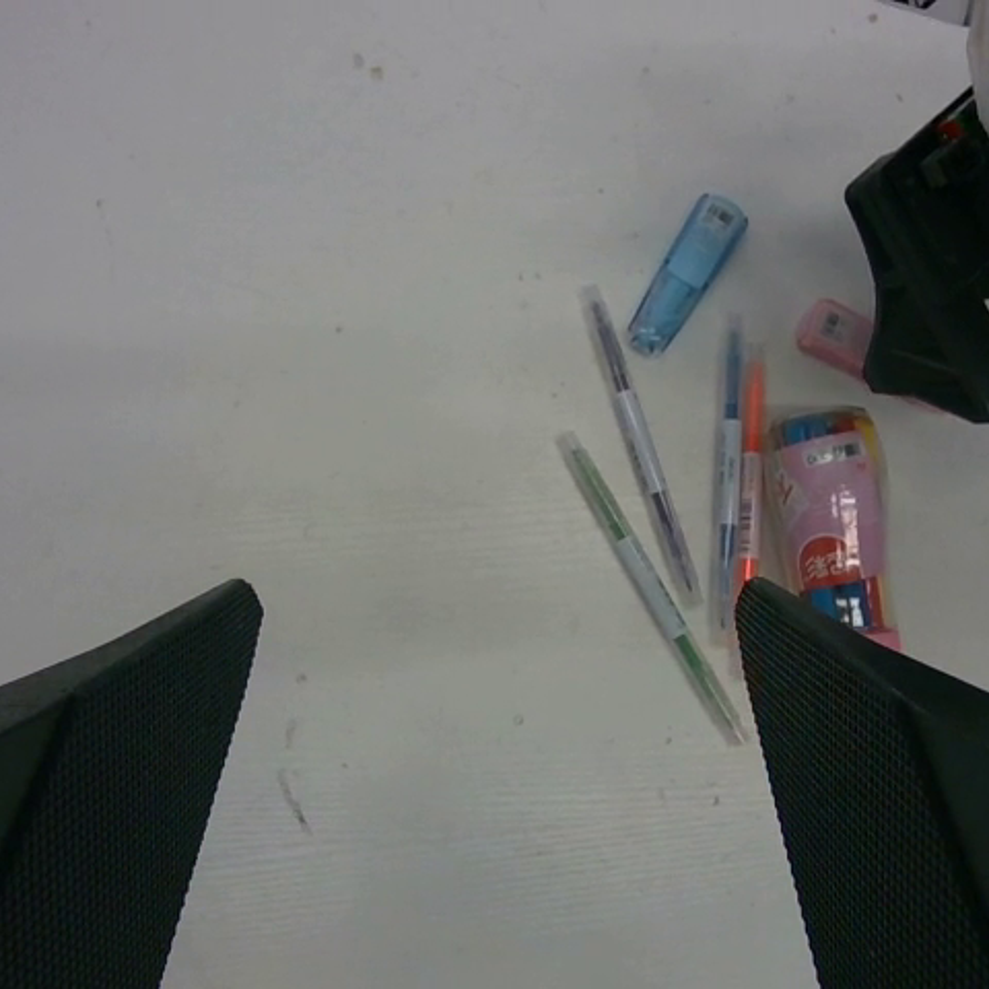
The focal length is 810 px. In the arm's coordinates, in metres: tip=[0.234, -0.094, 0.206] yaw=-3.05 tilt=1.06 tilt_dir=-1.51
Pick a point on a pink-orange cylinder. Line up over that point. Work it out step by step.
Pink-orange cylinder: pixel (829, 526)
Going straight down, the gripper lands at: (472, 660)
Offset right in the image ≈ 0.142 m
Offset up in the image ≈ 0.053 m
Image right, in the arm's axes = (cos(yaw), sin(yaw)) = (cos(-3.05), sin(-3.05)) = (-0.996, -0.091)
Image up, in the arm's axes = (-sin(yaw), cos(yaw)) = (0.091, -0.996)
Move = offset right * image right + offset up * image up = 0.142 * (-0.996, -0.091) + 0.053 * (0.091, -0.996) = (-0.137, -0.066) m
Target = tip + move = (0.234, -0.094) + (-0.137, -0.066) = (0.097, -0.160) m
Distance to move = sqrt((-0.137)^2 + (-0.066)^2) = 0.152 m
Already lined up (within 0.02 m)? 0.152 >= 0.02, so no
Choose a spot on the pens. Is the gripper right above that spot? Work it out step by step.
Pens: pixel (639, 437)
Going straight down, the gripper lands at: (472, 660)
Offset right in the image ≈ 0.072 m
Offset up in the image ≈ 0.098 m
Image right, in the arm's axes = (cos(yaw), sin(yaw)) = (cos(-3.05), sin(-3.05)) = (-0.996, -0.091)
Image up, in the arm's axes = (-sin(yaw), cos(yaw)) = (0.091, -0.996)
Move = offset right * image right + offset up * image up = 0.072 * (-0.996, -0.091) + 0.098 * (0.091, -0.996) = (-0.063, -0.104) m
Target = tip + move = (0.234, -0.094) + (-0.063, -0.104) = (0.171, -0.198) m
Distance to move = sqrt((-0.063)^2 + (-0.104)^2) = 0.122 m
Lined up (within 0.02 m)? 0.122 >= 0.02, so no
